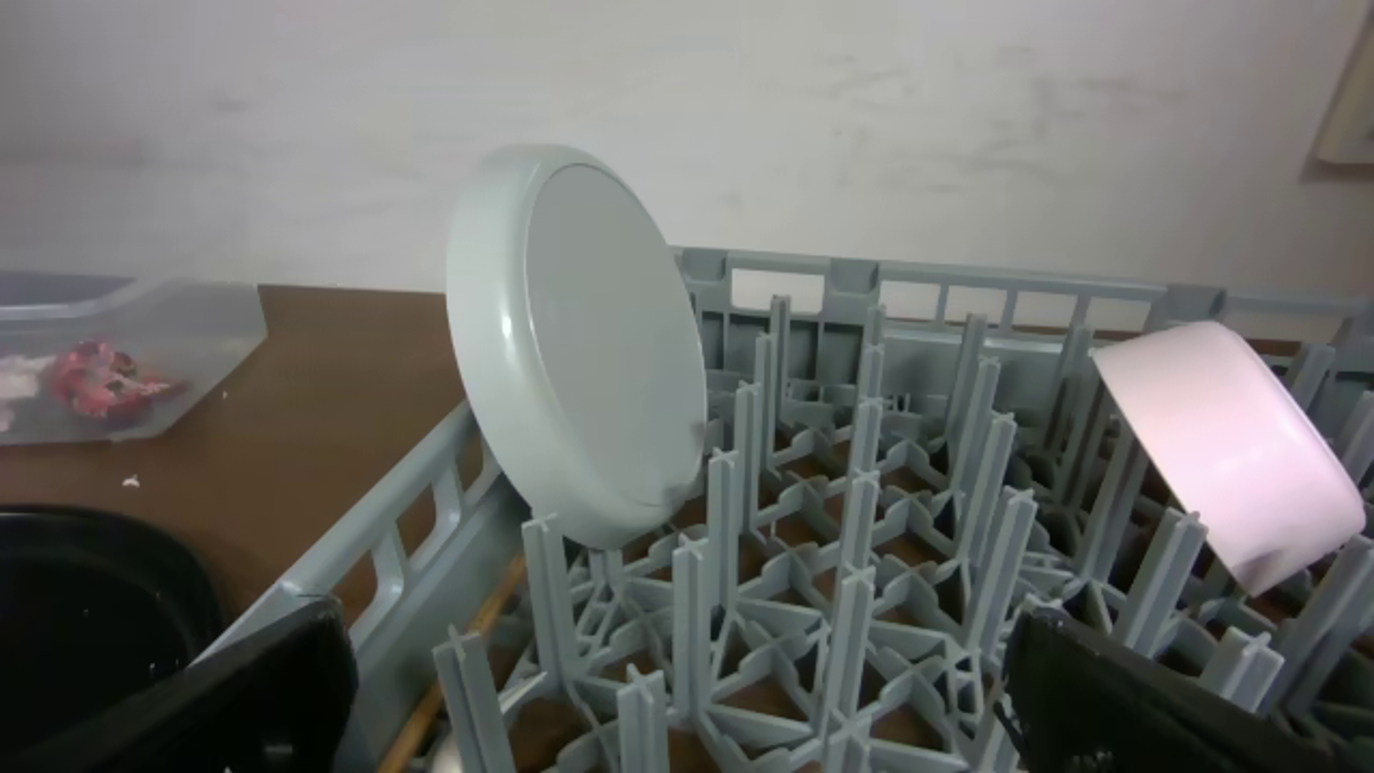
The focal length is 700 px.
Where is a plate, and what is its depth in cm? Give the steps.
Pixel: (580, 342)
Edges: (523, 146), (630, 539)
Apparent span = √((630 − 523)² + (539 − 146)²) = 407 px
Real span ≈ 16.2 cm
Depth = focal length × real span / apparent span = 700 × 16.2 / 407 = 27.9 cm
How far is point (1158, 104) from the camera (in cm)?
51.0
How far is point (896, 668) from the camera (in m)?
0.268
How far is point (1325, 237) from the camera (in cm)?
53.5
